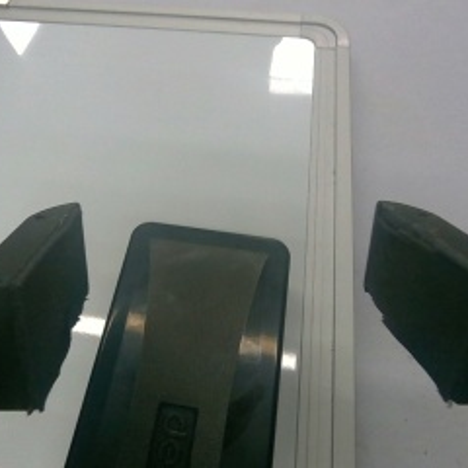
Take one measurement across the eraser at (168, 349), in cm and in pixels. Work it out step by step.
Physical size ~ 5.0 cm
Edges: (100, 343), (279, 361)
Apparent size = sqrt((279 - 100)**2 + (361 - 343)**2) = 180 px
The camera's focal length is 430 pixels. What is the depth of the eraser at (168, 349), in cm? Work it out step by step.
Distance = focal length * physical size / apparent size = 430 * 5.0 / 180 = 11.9 cm
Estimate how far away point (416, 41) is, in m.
0.234
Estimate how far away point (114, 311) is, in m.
0.123
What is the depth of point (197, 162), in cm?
18.7
